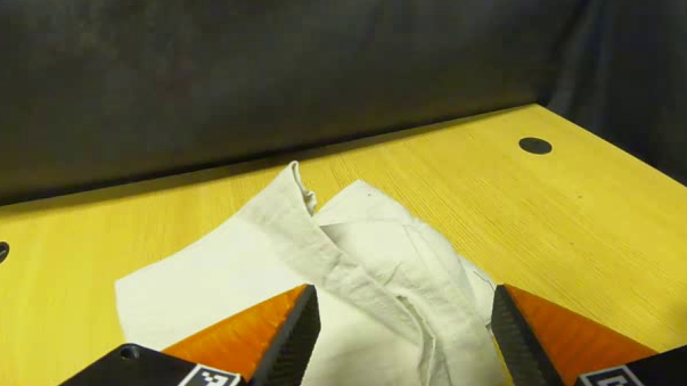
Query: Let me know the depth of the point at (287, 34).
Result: 0.349 m
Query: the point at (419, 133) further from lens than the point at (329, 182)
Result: Yep
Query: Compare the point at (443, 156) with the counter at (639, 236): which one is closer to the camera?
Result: The counter at (639, 236)
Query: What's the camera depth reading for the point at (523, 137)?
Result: 0.488 m
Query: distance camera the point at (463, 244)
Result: 0.342 m
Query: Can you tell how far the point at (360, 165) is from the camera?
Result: 0.458 m
